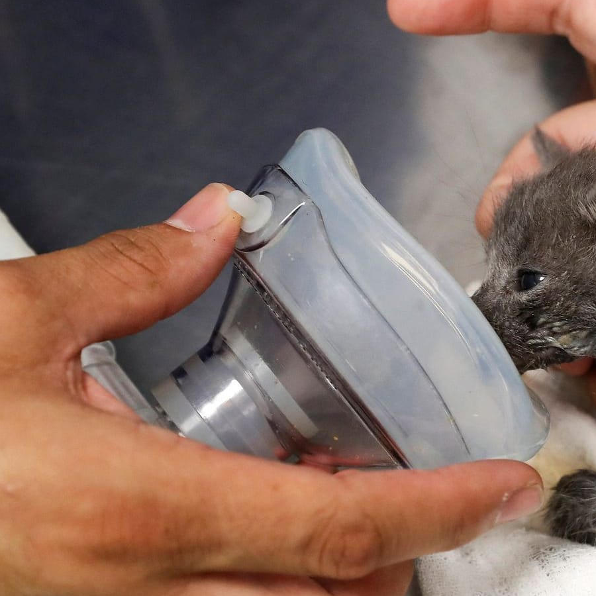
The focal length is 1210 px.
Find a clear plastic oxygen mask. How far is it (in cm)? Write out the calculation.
Pixel: (347, 337)
Endpoints: (234, 253), (526, 457)
Apparent size = √((526 − 234)² + (457 − 253)²) = 356 px
Real size ≈ 8.0 cm
Depth = focal length × real size / apparent size = 1210 × 8.0 / 356 = 27.2 cm
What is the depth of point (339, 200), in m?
0.266
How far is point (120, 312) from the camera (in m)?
0.265
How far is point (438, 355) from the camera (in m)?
0.261
